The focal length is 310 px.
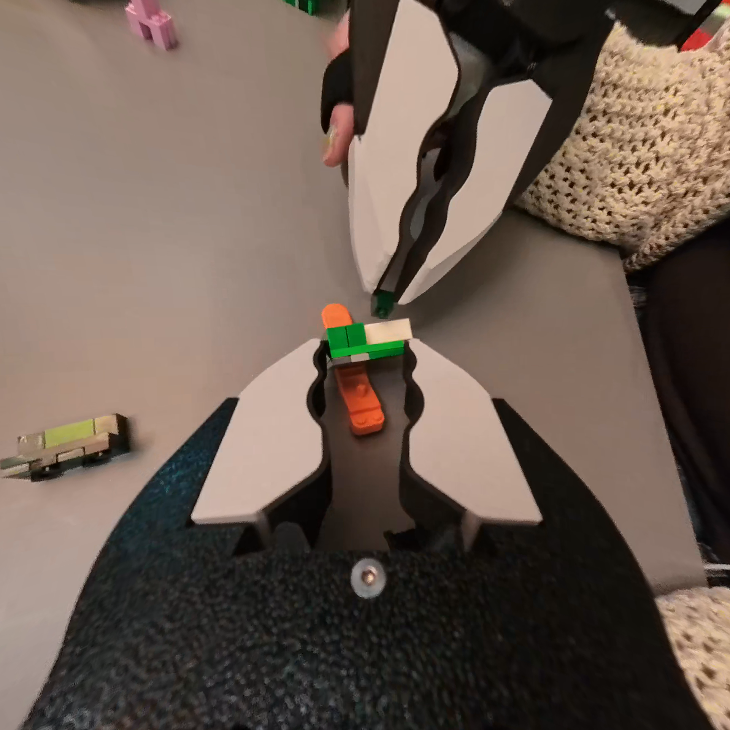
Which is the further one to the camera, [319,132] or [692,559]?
[319,132]

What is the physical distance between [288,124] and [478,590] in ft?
0.938

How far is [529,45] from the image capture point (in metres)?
0.109

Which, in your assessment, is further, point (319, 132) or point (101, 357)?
point (319, 132)

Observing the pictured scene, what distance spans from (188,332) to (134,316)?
0.086 ft

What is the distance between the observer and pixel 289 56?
255 millimetres

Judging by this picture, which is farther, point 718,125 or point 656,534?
point 718,125

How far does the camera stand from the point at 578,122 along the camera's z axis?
0.205 m

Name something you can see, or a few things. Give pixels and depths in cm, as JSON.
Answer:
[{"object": "blurred block assembly", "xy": [67, 442], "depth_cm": 11.3}, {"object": "orange brick separator", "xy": [360, 403], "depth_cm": 14.8}]

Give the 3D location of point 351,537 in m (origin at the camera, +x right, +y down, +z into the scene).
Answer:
(-0.006, 0.077, 0.137)

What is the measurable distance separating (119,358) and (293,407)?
108mm

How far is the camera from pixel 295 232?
0.191 metres

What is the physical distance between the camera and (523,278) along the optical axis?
220 millimetres

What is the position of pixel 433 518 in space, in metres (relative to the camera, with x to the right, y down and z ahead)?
(0.016, 0.035, 0.071)

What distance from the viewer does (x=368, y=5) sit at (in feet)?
0.311

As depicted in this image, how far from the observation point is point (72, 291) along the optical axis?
14.9 cm

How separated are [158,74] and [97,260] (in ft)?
0.524

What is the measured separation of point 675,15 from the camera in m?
2.783
